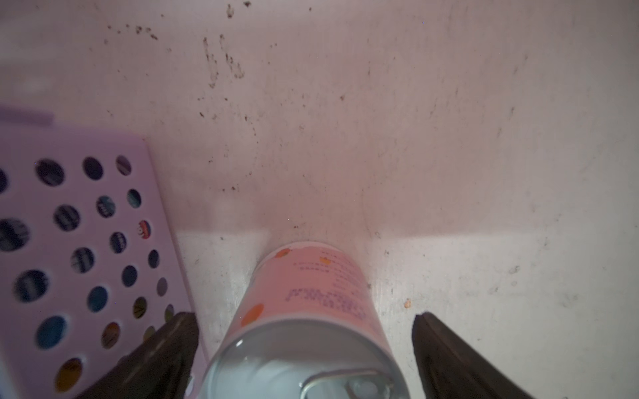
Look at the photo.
distance camera to the spot at 189,116	12 centimeters
the spot at 476,158 camera distance	12 centimeters
less depth (the pink-labelled can located at 311,293 vs the spot at 563,169)	the pink-labelled can located at 311,293
the spot at 329,282 camera distance	9 centimeters
